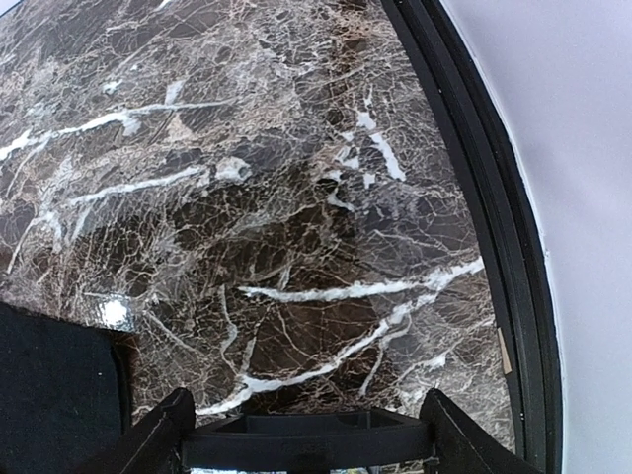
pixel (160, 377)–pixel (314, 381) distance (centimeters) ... 7.7
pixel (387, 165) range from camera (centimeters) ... 15.3
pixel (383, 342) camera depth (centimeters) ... 14.9
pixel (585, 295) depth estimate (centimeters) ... 16.5
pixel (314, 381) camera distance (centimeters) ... 14.9
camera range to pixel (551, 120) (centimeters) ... 15.7
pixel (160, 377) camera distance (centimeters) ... 14.9
